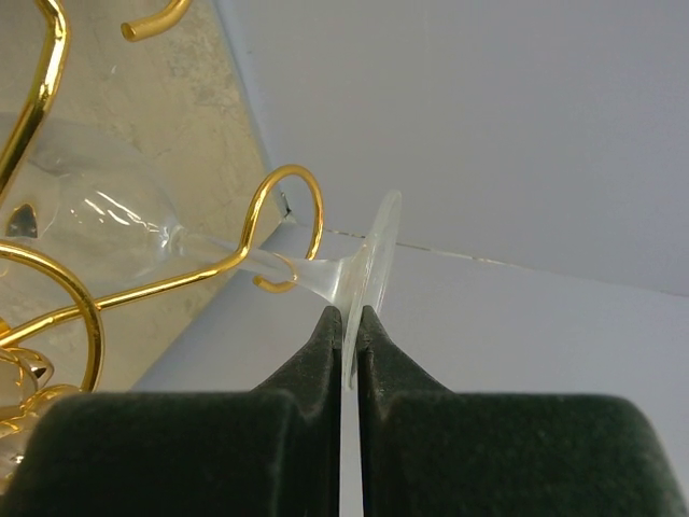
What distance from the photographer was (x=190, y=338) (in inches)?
21.47

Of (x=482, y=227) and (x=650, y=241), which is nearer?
(x=650, y=241)

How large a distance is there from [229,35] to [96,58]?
0.179m

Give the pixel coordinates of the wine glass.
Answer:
(379, 242)

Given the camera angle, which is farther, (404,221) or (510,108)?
(404,221)

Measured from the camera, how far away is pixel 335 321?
0.125 m

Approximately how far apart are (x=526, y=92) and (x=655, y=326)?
0.962 ft

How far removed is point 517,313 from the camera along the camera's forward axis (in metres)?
0.509

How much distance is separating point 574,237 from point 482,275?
12.1cm

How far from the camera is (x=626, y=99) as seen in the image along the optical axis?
378 millimetres

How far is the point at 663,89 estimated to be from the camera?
0.361 meters

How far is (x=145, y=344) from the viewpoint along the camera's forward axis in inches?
18.92

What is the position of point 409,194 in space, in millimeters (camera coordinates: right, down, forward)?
(77, -93, 566)

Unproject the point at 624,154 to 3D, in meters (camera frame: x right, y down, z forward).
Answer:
(0.268, -0.107, 0.409)

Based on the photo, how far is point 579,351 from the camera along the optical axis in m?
0.458

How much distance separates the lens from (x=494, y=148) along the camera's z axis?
1.536ft

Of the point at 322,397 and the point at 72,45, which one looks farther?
the point at 72,45

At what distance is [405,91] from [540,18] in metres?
0.149
